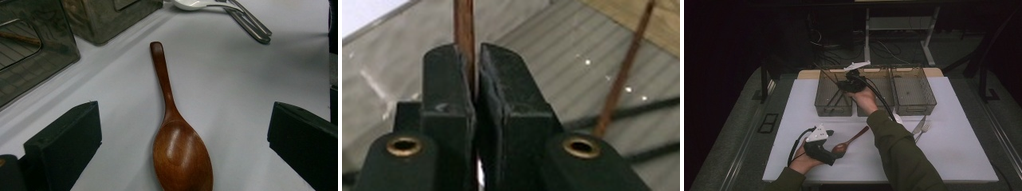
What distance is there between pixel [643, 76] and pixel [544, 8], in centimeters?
8.5
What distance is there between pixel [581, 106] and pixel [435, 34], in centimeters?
9.8
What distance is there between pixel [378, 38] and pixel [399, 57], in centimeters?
2.4
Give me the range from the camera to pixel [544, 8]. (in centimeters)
32.1
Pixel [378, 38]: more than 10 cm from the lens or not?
yes
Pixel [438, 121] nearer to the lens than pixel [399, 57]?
yes
